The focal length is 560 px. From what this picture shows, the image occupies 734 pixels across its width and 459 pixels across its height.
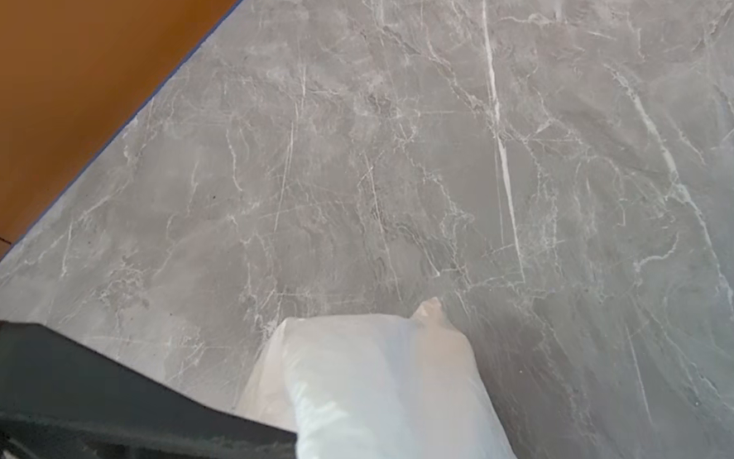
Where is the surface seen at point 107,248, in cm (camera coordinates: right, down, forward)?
(-26.2, 1.9, 60.9)

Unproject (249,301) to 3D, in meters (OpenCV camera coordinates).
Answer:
(-0.101, 0.060, 0.509)

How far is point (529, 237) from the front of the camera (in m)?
0.431

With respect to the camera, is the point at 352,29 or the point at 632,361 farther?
the point at 352,29

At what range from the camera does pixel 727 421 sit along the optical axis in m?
0.324

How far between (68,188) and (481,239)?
19.27 inches

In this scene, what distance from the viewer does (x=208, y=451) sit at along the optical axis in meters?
0.136

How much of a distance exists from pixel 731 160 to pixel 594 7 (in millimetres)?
196

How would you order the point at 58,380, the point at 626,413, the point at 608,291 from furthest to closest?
the point at 608,291 → the point at 626,413 → the point at 58,380

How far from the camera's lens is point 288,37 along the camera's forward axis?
25.70 inches

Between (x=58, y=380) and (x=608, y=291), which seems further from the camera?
(x=608, y=291)

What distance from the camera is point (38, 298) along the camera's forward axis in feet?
2.015

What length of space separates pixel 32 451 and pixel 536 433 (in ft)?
1.001

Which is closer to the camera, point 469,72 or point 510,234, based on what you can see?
point 510,234

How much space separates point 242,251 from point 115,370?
405 mm

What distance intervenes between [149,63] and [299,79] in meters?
0.222

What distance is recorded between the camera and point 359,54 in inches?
23.48

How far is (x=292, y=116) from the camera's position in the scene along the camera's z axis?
59.3cm

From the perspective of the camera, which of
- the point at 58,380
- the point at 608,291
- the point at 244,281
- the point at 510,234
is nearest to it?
the point at 58,380

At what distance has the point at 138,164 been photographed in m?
0.651

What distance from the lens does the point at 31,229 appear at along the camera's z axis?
0.671m

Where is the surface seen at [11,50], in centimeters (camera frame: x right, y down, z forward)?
(-36.1, -17.3, 62.6)

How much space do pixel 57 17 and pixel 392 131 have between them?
387mm
